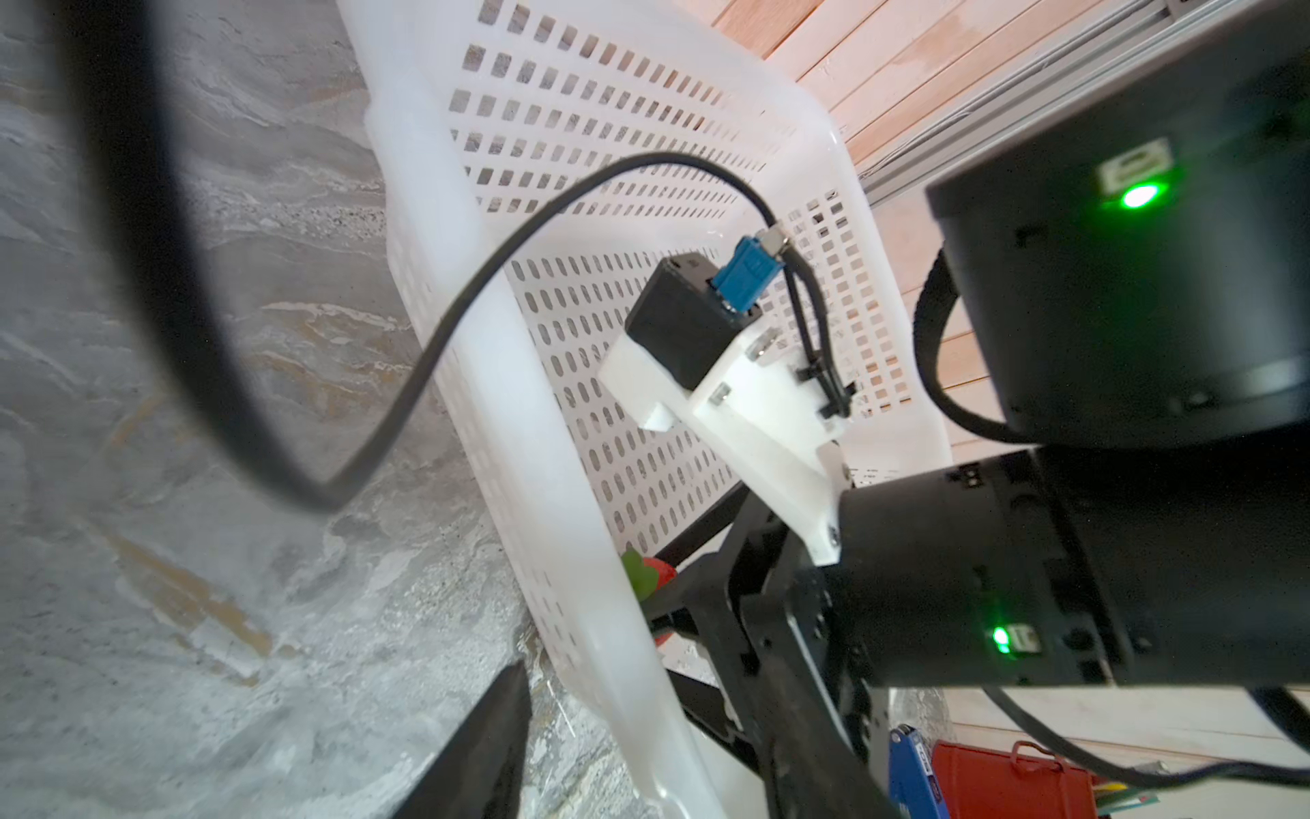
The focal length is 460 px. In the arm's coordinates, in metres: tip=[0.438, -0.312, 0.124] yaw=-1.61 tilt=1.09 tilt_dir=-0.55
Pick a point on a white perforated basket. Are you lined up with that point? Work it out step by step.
White perforated basket: at (516, 95)
Spot straight below the gripper: (440, 660)
Offset right in the image ≈ -0.031 m (measured in the arm's xy plane; from this camera angle, the point appears right of the landing spot)
Offset up in the image ≈ 0.181 m
Image right, in the arm's axes = (cos(yaw), sin(yaw)) = (cos(-1.61), sin(-1.61)) = (-0.039, -0.999)
Image up, in the arm's axes = (-sin(yaw), cos(yaw)) = (0.999, -0.039)
Move = offset right × image right + offset up × image up = -0.031 × (-0.039, -0.999) + 0.181 × (0.999, -0.039) = (0.182, 0.024) m
Goal = tip + move = (0.438, -0.312) + (0.182, 0.024) = (0.620, -0.288) m
Length of the move = √(0.182² + 0.024²) = 0.184 m
Lined up (within 0.02 m)? 0.184 ≥ 0.02, so no
